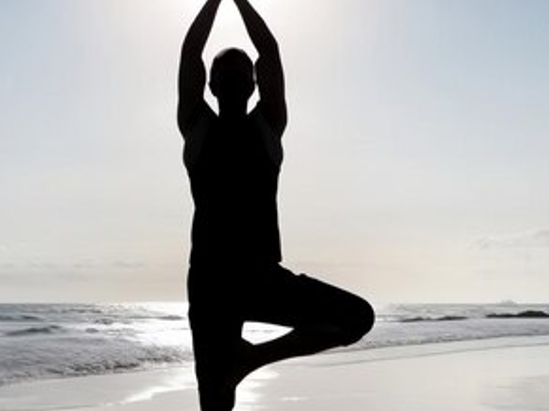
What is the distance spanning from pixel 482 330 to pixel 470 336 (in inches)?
224

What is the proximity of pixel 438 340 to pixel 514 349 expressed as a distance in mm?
7633

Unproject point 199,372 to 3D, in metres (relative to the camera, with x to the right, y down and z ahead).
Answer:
(-0.37, 0.81, 4.85)

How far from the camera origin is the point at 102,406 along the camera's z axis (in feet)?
39.6

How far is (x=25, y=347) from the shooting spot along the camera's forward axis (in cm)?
2235

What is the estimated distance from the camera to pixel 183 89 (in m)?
4.85

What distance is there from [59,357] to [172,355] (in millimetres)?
3695

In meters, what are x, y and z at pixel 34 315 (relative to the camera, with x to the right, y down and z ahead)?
(-17.49, 8.06, 72.31)

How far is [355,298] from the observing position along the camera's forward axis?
15.0 feet

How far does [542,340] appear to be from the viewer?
3594 centimetres

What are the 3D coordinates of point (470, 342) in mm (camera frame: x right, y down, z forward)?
(6614, 4627, 34475)

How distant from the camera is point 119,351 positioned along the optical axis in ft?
73.4

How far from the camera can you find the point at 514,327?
54422 millimetres

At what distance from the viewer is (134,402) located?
1260 cm

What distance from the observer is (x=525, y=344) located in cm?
3255

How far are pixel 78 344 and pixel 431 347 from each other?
1084cm

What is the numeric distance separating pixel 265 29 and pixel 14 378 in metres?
13.1
